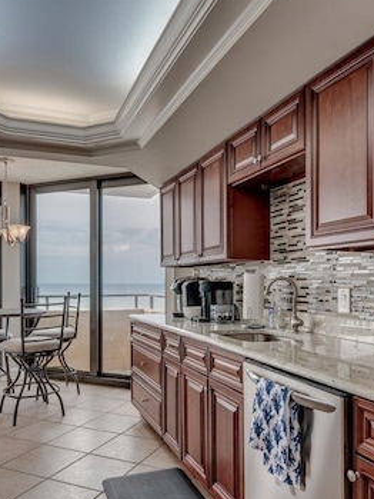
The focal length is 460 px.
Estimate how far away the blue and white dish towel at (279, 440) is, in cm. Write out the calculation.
Edges: (274, 381), (278, 482)
True size ~ 35.6 cm
Size in the image = sqrt((278 - 274)**2 + (482 - 381)**2) = 101 px
Distance from the camera = focal length * true size / size in the image = 460 * 35.6 / 101 = 162.1 cm
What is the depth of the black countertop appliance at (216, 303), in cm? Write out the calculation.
Edges: (218, 280), (218, 321)
True size ~ 29.4 cm
Size in the image = 321 - 280 = 41 px
Distance from the camera = focal length * true size / size in the image = 460 * 29.4 / 41 = 329.9 cm
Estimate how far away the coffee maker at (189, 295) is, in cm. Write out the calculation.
Edges: (188, 276), (188, 319)
True size ~ 33.0 cm
Size in the image = 319 - 276 = 43 px
Distance from the camera = focal length * true size / size in the image = 460 * 33.0 / 43 = 353.0 cm
